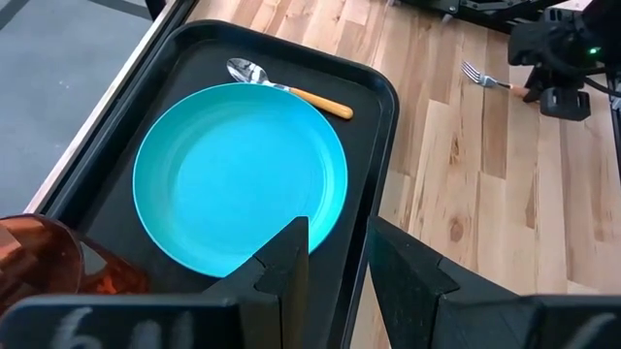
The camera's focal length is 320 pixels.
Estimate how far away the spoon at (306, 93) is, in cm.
46.7
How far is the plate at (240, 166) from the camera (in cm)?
37.5
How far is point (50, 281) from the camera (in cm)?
21.2
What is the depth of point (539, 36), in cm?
42.0
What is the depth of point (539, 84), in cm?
46.1
